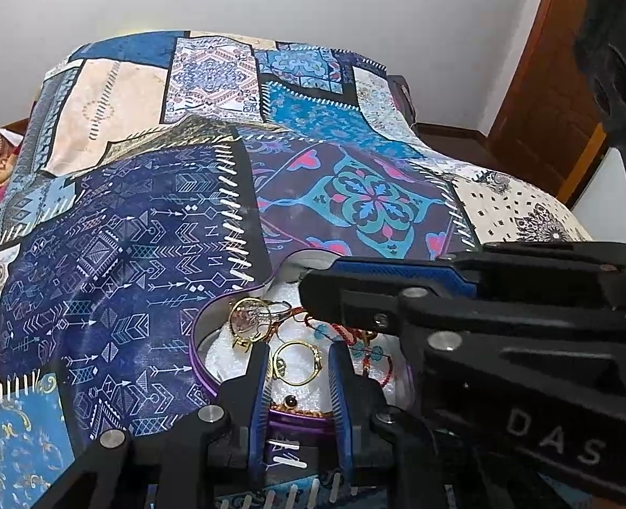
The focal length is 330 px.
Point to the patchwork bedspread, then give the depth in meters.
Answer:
(114,272), 0.170 meters

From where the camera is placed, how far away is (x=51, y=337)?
141 millimetres

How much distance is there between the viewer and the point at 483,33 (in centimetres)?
142.7

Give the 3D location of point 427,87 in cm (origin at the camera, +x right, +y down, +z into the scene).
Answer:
(67.2, -97.8, 165.4)

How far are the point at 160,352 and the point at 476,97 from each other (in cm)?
231.1

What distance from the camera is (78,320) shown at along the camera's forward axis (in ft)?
0.49

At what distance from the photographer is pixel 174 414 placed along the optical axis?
13.0 centimetres

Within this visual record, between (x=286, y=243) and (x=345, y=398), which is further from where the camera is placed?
(x=286, y=243)

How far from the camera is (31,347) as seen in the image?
0.456ft

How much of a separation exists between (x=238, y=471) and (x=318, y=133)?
1.740ft

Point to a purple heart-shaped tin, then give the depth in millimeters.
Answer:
(199,346), 132 millimeters

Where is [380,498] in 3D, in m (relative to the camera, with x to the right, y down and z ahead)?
(0.032, 0.109, 0.115)

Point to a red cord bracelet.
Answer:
(367, 352)

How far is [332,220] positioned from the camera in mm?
240

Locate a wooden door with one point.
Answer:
[556,60]

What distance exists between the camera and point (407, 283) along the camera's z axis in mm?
95

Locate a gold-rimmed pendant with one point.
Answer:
[248, 318]

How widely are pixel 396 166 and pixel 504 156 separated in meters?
2.01

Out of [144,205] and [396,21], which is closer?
[144,205]

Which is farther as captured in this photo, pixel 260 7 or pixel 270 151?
pixel 260 7

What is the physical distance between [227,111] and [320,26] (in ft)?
3.58

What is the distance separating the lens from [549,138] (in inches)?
57.52

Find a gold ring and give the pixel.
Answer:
(296, 382)
